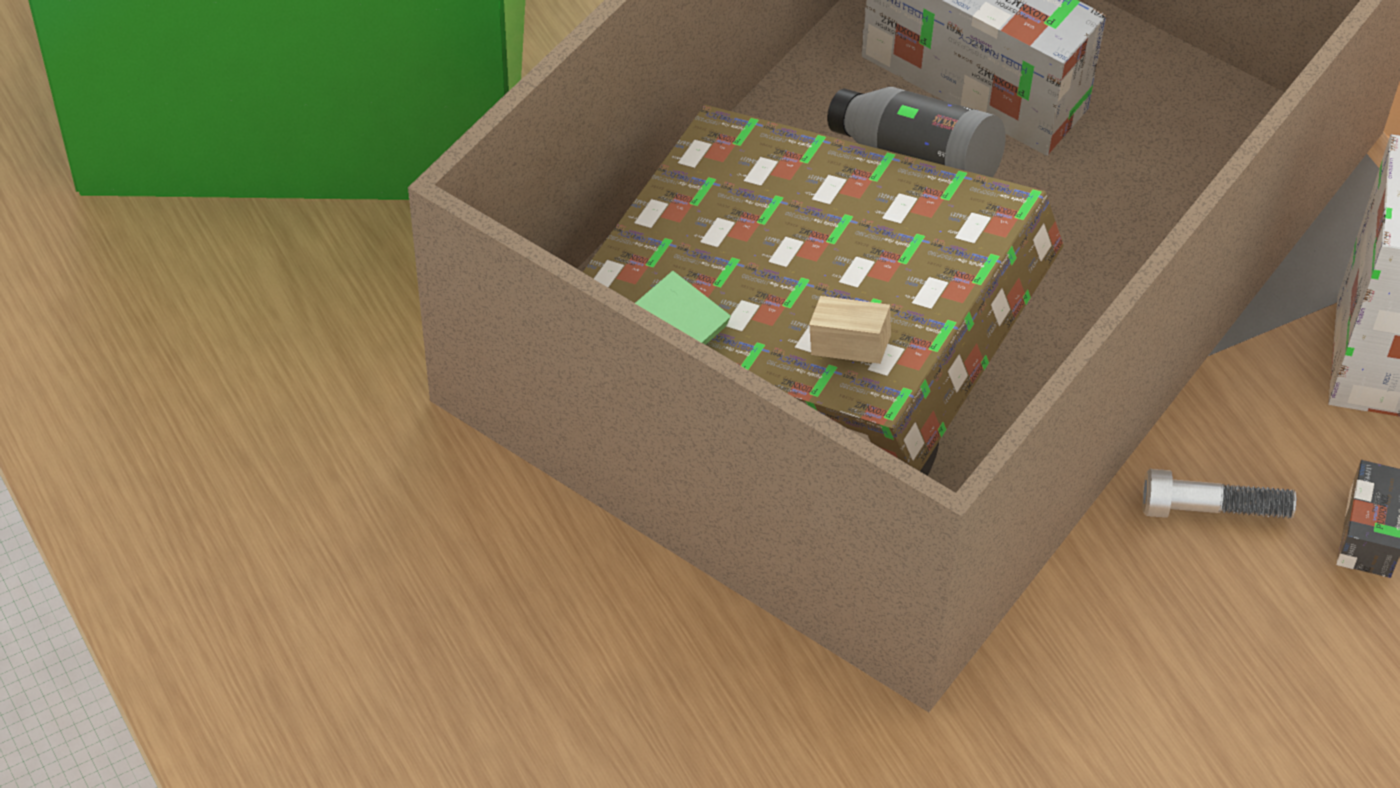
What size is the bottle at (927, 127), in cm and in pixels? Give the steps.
Real span ≈ 12.1 cm
Edge pixels: (830, 103), (1004, 147)
Apparent span = sqrt((1004 - 830)^2 + (147 - 103)^2) = 179 px
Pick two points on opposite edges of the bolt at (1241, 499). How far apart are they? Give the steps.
Real span ≈ 9.9 cm
Edge pixels: (1143, 491), (1295, 504)
Apparent span = sqrt((1295 - 1143)^2 + (504 - 491)^2) = 153 px
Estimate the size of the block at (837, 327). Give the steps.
Real span ≈ 5.0 cm
Edge pixels: (809, 324), (890, 334)
Apparent span = sqrt((890 - 809)^2 + (334 - 324)^2) = 82 px
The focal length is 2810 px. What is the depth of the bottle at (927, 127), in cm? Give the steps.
Depth = focal length * real span / apparent span = 2810 * 12.1 / 179 = 189.9 cm
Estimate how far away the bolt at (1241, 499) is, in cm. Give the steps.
Depth = focal length * real span / apparent span = 2810 * 9.9 / 153 = 181.8 cm
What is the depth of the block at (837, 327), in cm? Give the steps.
Depth = focal length * real span / apparent span = 2810 * 5.0 / 82 = 171.3 cm
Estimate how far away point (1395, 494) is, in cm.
180.6
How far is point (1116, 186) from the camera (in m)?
1.998
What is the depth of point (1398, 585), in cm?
180.7
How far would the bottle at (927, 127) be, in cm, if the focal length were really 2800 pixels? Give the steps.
Depth = focal length * real span / apparent span = 2800 * 12.1 / 179 = 189.3 cm
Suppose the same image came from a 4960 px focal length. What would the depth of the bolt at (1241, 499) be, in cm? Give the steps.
Depth = focal length * real span / apparent span = 4960 * 9.9 / 153 = 320.9 cm
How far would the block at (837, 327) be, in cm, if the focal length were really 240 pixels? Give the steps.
Depth = focal length * real span / apparent span = 240 * 5.0 / 82 = 14.6 cm
